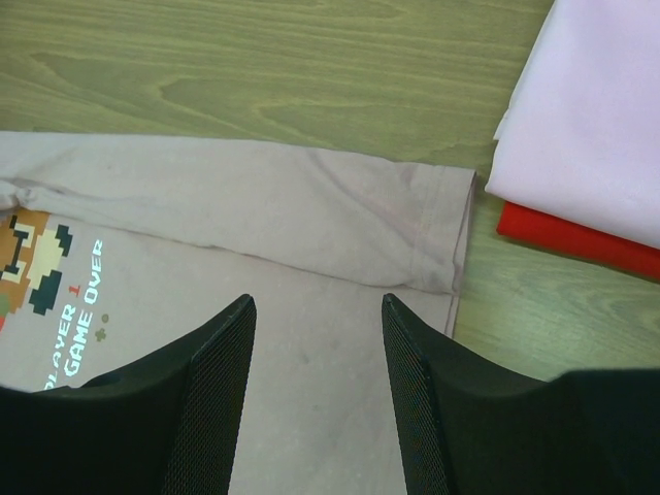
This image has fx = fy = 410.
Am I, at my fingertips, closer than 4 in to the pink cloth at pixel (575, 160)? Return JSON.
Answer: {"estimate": false}
